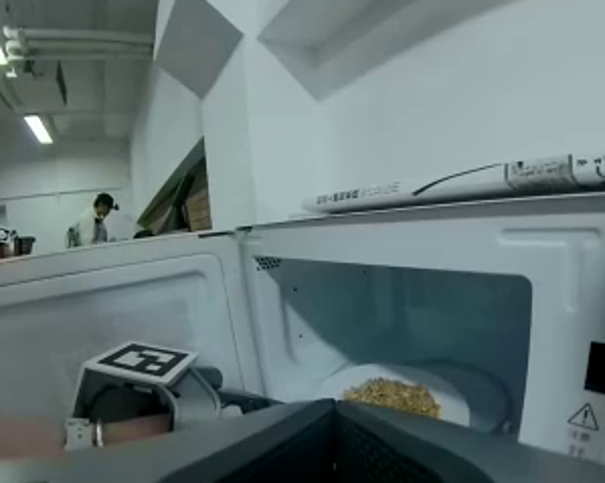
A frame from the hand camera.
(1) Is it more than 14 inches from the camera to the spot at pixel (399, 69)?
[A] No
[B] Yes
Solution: B
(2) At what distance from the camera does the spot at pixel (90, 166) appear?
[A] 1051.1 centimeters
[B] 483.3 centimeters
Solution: B
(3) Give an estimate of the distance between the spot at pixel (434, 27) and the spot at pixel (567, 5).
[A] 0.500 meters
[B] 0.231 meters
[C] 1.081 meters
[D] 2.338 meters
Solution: B
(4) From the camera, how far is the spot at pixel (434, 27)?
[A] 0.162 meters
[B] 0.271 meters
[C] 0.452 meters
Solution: C
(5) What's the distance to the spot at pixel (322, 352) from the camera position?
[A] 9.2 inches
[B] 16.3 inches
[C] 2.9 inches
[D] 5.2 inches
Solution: B
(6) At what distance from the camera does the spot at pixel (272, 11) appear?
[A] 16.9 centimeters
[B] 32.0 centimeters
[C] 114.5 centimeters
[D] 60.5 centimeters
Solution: D
